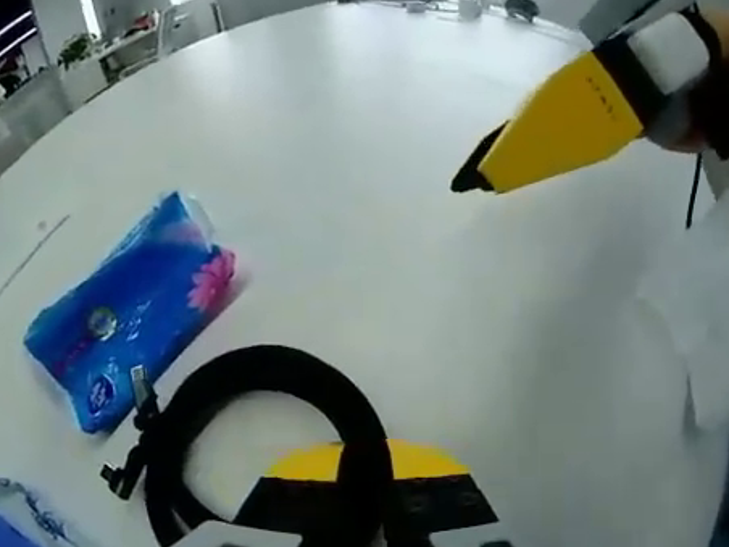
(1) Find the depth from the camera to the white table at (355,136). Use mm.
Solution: 268 mm
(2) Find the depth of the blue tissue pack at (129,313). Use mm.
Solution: 158 mm
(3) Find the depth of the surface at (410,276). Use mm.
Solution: 176 mm
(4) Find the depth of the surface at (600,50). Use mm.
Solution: 61 mm
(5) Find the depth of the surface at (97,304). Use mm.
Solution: 148 mm
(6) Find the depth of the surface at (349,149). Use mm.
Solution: 255 mm
